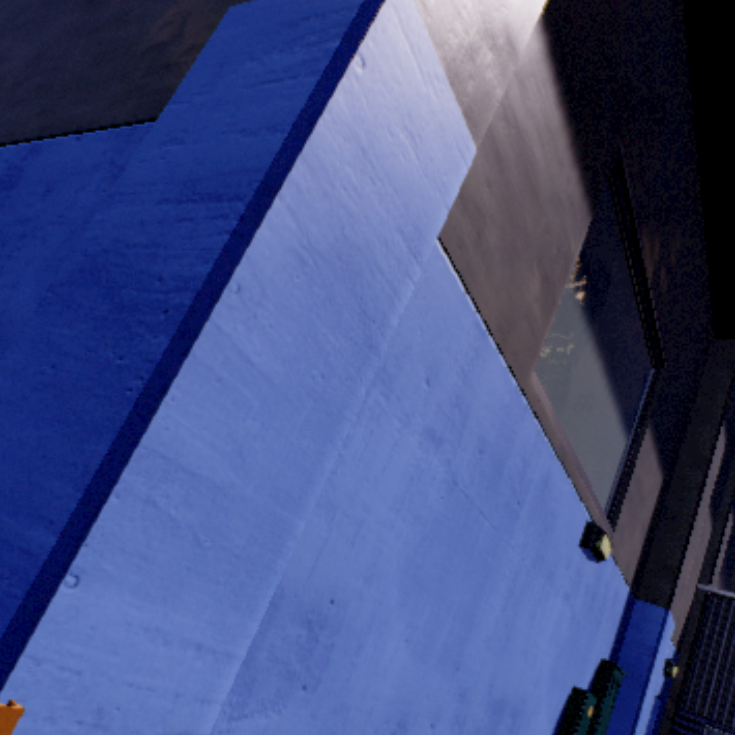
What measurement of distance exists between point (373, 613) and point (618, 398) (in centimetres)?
527

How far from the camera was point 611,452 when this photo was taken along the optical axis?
27.3 feet

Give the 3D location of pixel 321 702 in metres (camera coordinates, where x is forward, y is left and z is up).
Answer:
(3.75, 0.27, -2.01)

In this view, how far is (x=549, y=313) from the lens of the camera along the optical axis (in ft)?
18.9

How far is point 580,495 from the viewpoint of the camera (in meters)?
7.16

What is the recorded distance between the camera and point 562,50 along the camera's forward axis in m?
5.28

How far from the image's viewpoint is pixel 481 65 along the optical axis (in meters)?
3.38

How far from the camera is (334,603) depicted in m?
3.74

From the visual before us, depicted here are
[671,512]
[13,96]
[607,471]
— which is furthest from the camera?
[671,512]

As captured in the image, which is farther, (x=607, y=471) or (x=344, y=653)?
(x=607, y=471)

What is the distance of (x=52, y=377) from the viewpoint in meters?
2.35

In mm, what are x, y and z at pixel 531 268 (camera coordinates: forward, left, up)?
(5338, -1292, 751)

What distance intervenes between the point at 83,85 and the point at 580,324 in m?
4.86

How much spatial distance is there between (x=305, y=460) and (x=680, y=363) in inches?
355

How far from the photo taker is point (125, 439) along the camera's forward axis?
2004mm

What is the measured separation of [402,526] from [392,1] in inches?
113

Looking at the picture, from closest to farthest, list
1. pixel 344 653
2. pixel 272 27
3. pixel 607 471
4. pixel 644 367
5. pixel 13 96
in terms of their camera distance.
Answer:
1. pixel 272 27
2. pixel 344 653
3. pixel 13 96
4. pixel 607 471
5. pixel 644 367

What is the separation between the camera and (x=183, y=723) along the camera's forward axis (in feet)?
7.38

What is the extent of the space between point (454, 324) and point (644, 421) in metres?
5.79

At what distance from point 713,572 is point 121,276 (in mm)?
14465

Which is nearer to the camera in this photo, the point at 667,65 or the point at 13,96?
the point at 13,96

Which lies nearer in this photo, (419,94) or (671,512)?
(419,94)

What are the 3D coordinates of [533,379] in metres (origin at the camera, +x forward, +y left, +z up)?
(5.66, -1.41, -0.13)
